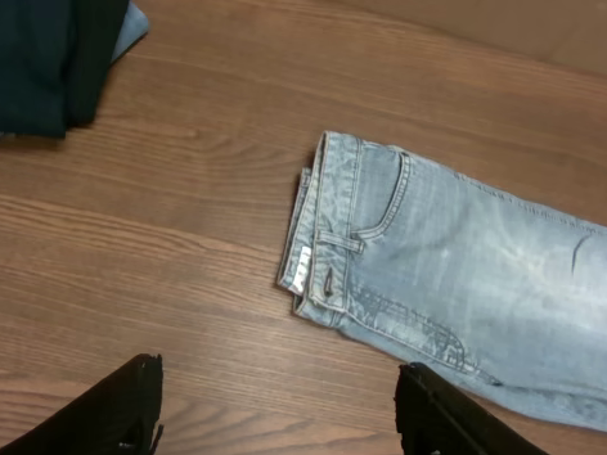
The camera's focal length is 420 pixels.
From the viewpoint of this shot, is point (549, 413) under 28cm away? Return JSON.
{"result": false}
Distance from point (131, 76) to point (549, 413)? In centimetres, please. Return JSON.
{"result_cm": 60}
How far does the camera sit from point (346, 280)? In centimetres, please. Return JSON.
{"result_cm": 43}
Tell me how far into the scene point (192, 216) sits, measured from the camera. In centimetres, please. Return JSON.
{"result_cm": 44}
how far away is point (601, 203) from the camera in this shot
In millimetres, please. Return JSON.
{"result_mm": 573}
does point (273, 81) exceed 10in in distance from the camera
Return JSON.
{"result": true}
